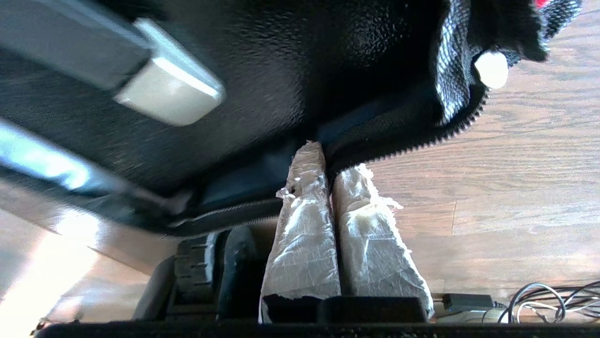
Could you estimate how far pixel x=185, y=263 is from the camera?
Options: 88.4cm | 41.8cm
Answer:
41.8cm
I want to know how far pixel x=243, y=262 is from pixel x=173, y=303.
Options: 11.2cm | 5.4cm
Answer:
11.2cm
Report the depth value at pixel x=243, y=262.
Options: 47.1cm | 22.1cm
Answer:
47.1cm
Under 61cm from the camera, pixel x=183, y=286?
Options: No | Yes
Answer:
Yes
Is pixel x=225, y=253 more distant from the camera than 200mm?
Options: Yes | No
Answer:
Yes
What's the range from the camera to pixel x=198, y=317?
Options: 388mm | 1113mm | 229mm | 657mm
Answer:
388mm
